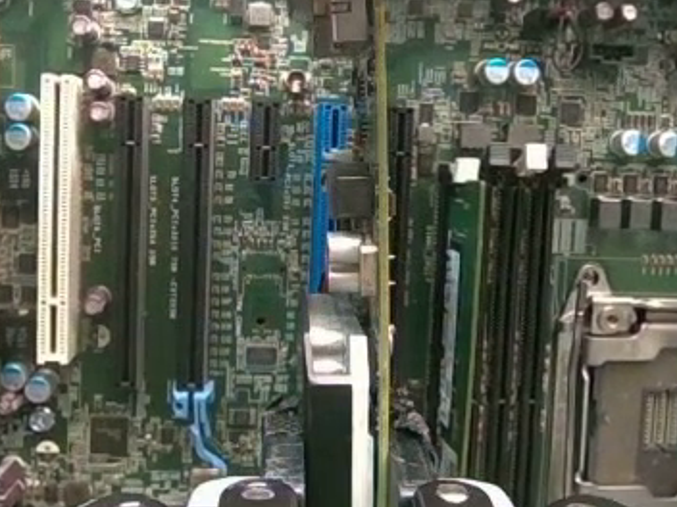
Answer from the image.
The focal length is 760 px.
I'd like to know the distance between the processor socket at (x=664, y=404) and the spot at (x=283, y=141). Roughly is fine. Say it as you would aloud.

fifteen centimetres

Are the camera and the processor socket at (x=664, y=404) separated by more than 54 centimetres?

no

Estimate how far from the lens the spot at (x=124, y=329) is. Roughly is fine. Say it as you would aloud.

twenty-four centimetres

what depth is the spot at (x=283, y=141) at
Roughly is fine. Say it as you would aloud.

twenty-four centimetres

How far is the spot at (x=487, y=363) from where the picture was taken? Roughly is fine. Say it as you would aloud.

twenty-five centimetres

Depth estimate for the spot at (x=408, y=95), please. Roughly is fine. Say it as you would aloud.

twenty-four centimetres

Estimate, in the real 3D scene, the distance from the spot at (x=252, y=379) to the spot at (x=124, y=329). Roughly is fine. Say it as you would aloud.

four centimetres

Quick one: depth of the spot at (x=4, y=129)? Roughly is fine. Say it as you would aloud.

twenty-two centimetres

